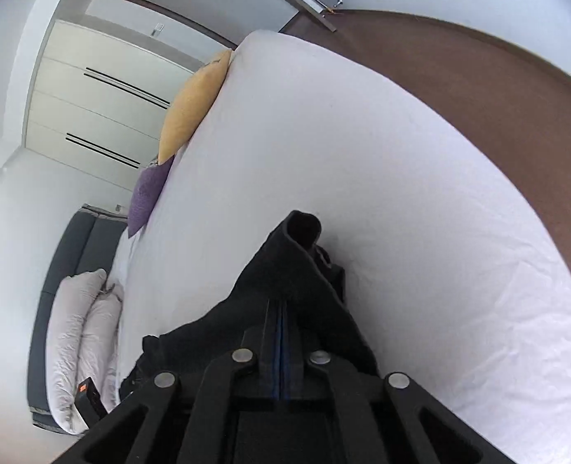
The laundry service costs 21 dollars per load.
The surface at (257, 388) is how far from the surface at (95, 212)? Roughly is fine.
257 centimeters
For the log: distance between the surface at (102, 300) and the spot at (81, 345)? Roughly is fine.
30 centimeters
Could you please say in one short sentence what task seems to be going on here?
A gripper seems to be handling a dark piece of cloth on a bed.
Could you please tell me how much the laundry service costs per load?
21 dollars
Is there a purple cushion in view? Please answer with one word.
Yes
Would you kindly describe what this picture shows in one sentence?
A tilted view of a bedroom shows a bed with a pale cover, a crumpled dark cloth on it, some pillows, and a brown floor to one side.
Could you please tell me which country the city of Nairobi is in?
Kenya
